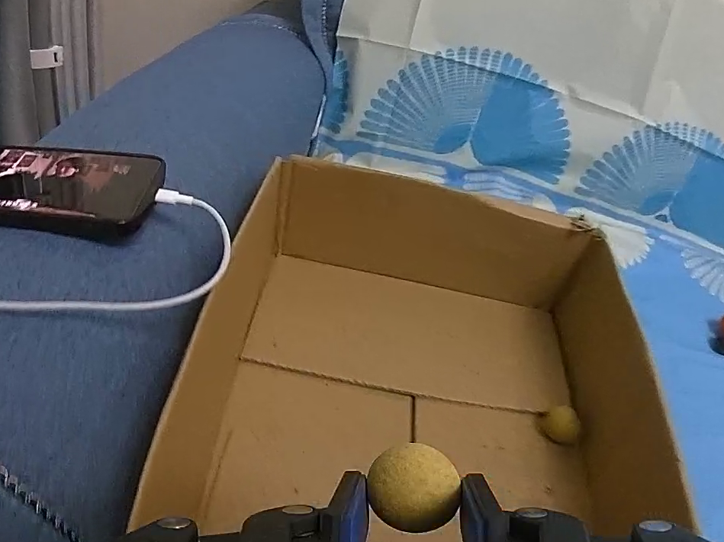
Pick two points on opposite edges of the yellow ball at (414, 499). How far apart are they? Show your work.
Real span ≈ 2.4 cm
Endpoints: (414, 442), (414, 533)
Span in pixels = 533 - 442 = 91 px
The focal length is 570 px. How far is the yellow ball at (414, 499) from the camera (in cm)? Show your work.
Depth = focal length × real span / span in pixels = 570 × 2.4 / 91 = 15.0 cm
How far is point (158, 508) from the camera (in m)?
0.239
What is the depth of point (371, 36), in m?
0.624
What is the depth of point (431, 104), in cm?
67.1
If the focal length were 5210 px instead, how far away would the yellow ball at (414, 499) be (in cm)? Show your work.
Depth = focal length × real span / span in pixels = 5210 × 2.4 / 91 = 137.4 cm
